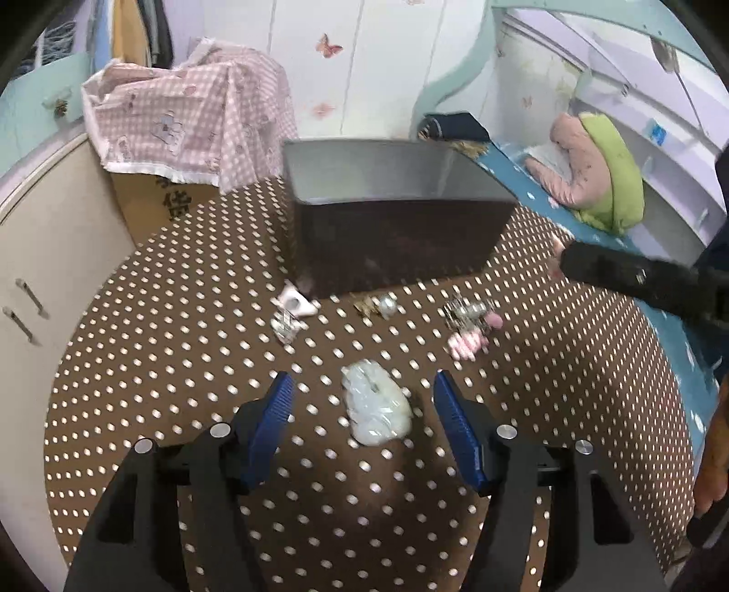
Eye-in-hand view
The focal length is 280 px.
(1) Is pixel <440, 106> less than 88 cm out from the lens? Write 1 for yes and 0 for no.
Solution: 0
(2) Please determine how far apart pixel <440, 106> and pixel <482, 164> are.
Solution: They're about 43.5 cm apart.
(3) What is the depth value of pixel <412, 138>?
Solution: 136.2 cm from the camera.
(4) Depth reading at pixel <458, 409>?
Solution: Roughly 8.6 cm.
